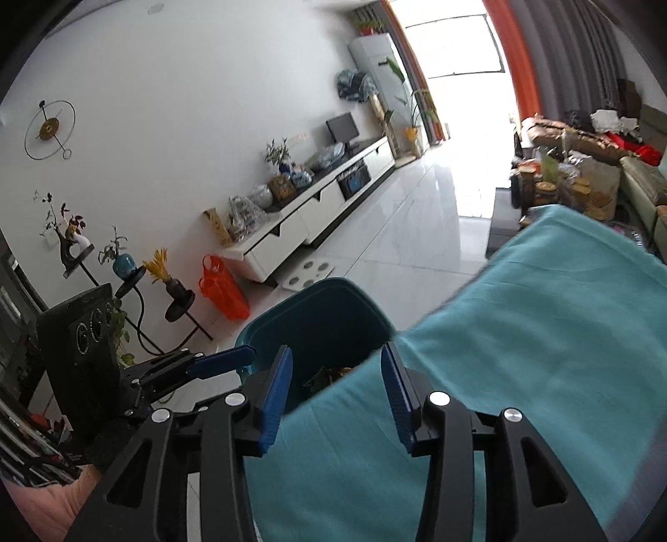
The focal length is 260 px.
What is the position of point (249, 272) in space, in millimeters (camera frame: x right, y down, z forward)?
(-534, -105, 1539)

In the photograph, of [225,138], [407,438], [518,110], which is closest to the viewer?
[407,438]

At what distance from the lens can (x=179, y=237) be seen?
1387 mm

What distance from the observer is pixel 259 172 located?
5.716 feet

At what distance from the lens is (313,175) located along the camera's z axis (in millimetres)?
1914

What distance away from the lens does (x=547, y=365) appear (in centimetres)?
12.7

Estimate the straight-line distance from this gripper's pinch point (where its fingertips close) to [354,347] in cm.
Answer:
28.5

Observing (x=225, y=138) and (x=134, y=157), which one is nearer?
(x=134, y=157)

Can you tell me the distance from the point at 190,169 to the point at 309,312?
155.9cm

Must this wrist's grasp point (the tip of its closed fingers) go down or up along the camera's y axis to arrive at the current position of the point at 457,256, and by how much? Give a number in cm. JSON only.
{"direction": "up", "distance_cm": 21.7}

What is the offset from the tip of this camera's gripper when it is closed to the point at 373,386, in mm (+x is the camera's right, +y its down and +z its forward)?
(26, 34, 46)

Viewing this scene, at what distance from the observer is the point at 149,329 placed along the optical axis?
1287mm

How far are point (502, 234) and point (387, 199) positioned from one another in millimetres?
1494

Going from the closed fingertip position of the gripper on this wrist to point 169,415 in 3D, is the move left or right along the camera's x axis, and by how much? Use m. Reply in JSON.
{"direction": "left", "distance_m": 0.055}

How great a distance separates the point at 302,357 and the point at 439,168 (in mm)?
2530

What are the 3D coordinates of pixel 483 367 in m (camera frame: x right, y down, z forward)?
(0.103, 0.054, 0.151)

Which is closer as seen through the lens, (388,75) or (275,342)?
(275,342)

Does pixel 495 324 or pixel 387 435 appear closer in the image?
pixel 387 435

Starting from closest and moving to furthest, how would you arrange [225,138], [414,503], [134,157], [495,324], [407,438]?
[407,438]
[414,503]
[495,324]
[134,157]
[225,138]

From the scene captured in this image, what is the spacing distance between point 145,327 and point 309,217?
1336mm

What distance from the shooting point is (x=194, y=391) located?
1247mm

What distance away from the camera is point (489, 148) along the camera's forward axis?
2.27 m

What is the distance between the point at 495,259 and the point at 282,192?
1.74 metres

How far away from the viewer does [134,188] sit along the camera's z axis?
1105 millimetres

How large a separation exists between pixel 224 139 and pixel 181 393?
1.72 m

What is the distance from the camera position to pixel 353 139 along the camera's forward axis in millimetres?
2402

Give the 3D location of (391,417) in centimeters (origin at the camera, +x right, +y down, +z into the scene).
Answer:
(3.7, 8.5, 15.3)
